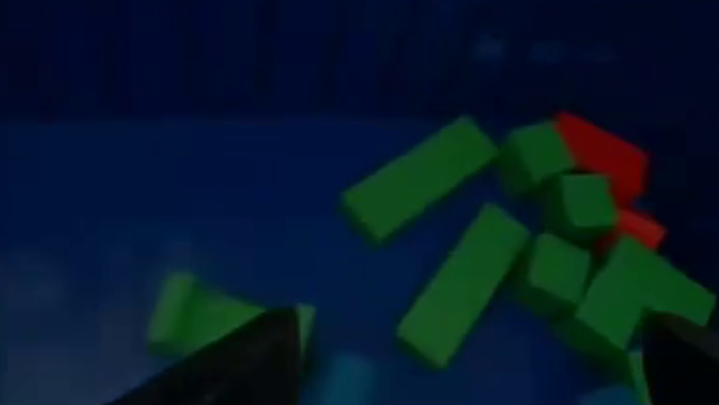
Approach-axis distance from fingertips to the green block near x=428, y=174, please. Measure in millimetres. roughly 209 millimetres
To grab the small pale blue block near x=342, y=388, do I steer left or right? left
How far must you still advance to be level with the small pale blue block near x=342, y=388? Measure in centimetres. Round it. roughly 13 centimetres
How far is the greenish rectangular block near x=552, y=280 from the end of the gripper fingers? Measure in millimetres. roughly 198 millimetres
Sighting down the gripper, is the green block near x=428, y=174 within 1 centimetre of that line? no
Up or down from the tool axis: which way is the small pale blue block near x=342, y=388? down
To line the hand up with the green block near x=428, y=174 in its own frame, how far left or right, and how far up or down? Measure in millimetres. left: 2 millimetres, then down: 30 millimetres
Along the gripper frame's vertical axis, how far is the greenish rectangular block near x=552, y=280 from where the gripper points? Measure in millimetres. down: 73 millimetres
